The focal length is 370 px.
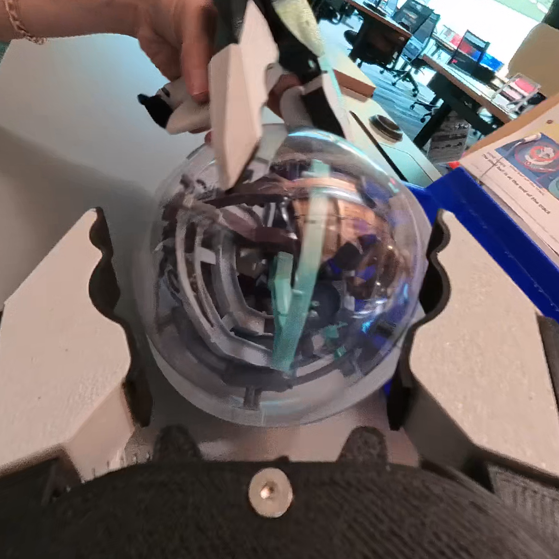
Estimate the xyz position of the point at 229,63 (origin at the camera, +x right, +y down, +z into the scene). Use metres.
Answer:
(-0.022, -0.092, 0.145)

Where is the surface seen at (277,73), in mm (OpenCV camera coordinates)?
(-2, -132, 218)

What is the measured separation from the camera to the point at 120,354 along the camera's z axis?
74 mm

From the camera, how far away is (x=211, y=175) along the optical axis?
0.16 m

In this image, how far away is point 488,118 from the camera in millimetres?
1973

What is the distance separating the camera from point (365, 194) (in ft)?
0.49

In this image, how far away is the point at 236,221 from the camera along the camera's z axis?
0.14m

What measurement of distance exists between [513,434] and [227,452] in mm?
184

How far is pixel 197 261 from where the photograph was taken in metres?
0.15

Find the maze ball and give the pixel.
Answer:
(282,270)

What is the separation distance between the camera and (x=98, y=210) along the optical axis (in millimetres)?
121

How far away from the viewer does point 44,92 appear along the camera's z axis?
333 mm
